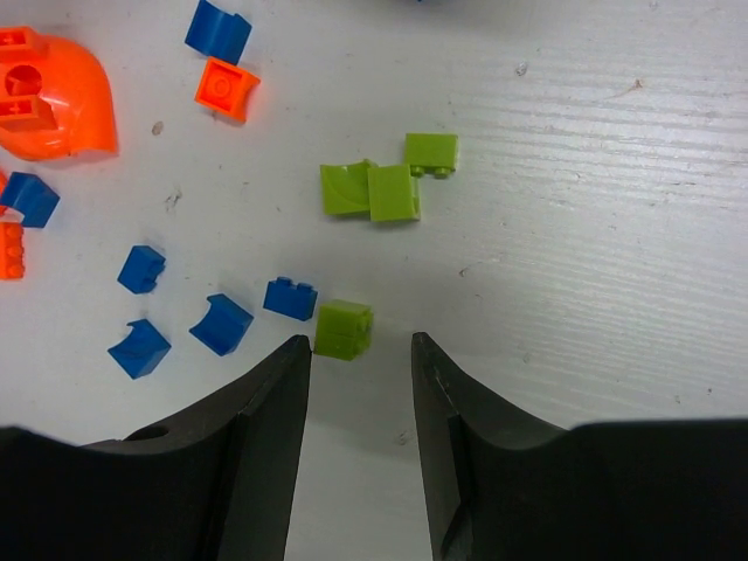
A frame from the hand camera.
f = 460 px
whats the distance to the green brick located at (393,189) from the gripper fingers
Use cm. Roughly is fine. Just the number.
5

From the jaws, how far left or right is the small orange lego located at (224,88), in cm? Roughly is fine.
5 left

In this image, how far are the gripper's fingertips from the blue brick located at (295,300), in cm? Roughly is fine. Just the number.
3

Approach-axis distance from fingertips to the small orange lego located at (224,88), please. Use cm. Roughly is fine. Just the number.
7

